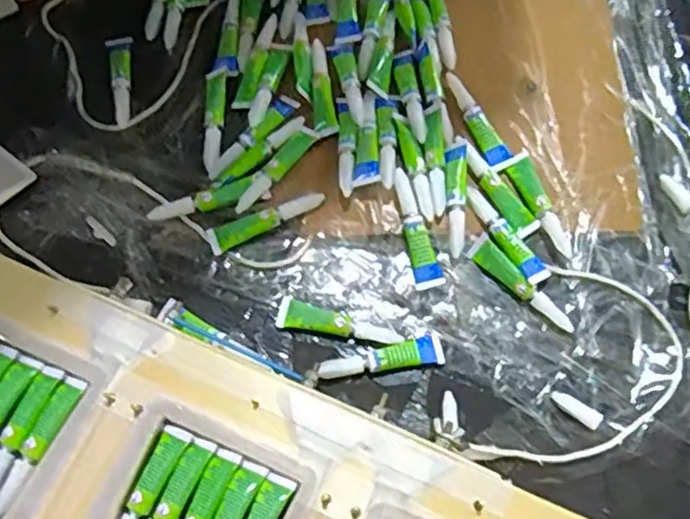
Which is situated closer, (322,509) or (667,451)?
(322,509)

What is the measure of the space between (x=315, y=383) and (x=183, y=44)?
11.42 inches

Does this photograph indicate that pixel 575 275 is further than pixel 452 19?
No

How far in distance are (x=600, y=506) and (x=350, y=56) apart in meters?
0.344

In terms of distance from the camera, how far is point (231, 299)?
0.454 meters

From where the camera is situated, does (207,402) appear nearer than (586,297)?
Yes

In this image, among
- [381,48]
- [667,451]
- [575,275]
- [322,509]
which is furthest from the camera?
[381,48]

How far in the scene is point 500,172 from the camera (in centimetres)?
47.2

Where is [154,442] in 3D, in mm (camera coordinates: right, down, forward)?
(-107, 103, 383)

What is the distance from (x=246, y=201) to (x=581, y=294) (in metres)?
0.234

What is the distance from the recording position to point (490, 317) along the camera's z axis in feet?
1.464

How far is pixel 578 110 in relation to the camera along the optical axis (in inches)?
19.59

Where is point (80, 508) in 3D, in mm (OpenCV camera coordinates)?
(-143, 135, 367)

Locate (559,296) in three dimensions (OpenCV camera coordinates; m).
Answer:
(0.143, 0.024, 0.451)

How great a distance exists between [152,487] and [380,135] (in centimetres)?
26.5

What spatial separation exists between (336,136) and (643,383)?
0.259 meters

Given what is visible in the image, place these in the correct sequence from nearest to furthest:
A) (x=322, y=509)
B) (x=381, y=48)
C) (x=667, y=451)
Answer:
1. (x=322, y=509)
2. (x=667, y=451)
3. (x=381, y=48)

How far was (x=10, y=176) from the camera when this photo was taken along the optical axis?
1.557ft

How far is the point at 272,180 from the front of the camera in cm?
47.2

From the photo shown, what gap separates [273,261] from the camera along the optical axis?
0.460 m

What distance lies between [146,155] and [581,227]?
31.2 centimetres

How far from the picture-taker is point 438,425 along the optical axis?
40.0 cm

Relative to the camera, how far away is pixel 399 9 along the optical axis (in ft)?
1.690
